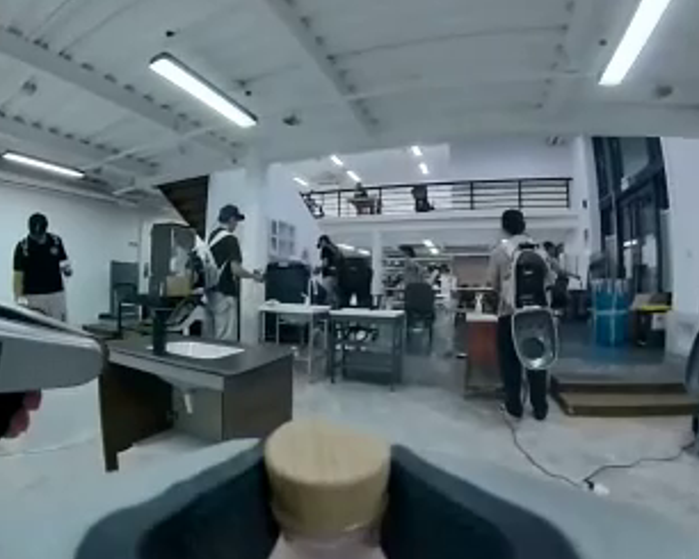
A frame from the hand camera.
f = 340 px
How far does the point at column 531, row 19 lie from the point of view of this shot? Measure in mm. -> It's 1986 mm away.
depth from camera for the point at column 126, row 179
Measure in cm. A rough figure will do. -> About 489 cm from the camera.
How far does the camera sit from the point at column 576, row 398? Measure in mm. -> Maybe 2757 mm.
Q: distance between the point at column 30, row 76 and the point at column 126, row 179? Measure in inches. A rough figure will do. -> Roughly 111 in in a straight line.
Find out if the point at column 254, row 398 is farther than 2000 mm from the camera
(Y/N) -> N
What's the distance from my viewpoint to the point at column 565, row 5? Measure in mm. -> It's about 1783 mm away.
